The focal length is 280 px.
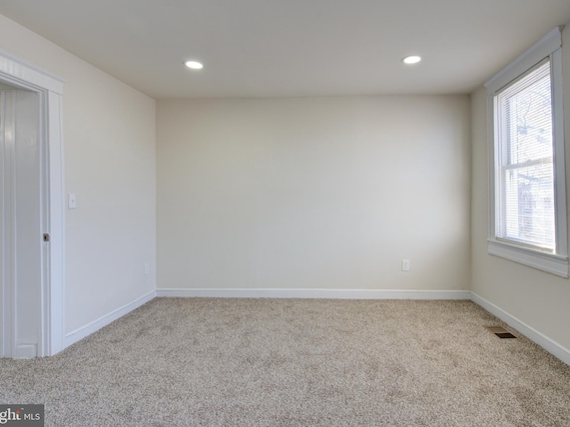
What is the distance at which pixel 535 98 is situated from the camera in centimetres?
224

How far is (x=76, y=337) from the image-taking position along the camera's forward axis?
2392 millimetres

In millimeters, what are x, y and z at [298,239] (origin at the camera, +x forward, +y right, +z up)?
(3379, 172, -316)

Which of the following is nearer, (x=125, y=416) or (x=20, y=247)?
(x=125, y=416)

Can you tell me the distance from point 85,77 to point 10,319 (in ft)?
6.58

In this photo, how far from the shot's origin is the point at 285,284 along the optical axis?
3406 millimetres

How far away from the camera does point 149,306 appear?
3185 mm

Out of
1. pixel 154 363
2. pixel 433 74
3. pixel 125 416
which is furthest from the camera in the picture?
pixel 433 74

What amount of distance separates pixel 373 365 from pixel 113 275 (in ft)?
8.19

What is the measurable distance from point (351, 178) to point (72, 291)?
2.88 metres

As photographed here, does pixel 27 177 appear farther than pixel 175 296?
No

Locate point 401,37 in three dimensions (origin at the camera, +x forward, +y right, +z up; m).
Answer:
(2.04, 0.86, 1.29)

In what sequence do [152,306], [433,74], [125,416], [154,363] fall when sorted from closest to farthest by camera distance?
[125,416] < [154,363] < [433,74] < [152,306]

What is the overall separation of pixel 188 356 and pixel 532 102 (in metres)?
3.41

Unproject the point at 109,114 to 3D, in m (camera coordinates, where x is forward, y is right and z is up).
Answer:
(2.76, -1.67, 0.95)

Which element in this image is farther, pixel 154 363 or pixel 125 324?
pixel 125 324

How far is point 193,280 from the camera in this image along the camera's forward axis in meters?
3.48

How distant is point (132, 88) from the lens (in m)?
3.07

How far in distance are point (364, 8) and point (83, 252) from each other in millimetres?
2824

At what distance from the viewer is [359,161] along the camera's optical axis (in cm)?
328

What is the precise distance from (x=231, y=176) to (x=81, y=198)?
1474 millimetres

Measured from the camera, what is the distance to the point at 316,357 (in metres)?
2.08

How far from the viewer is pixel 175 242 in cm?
349
